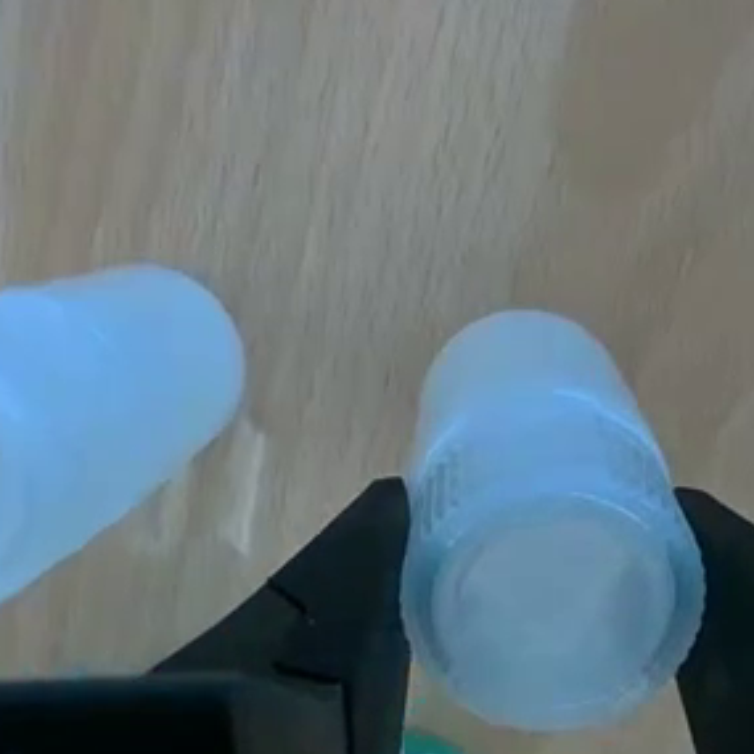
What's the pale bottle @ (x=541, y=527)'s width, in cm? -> 2.8 cm
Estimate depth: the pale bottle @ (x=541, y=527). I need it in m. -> 0.085 m
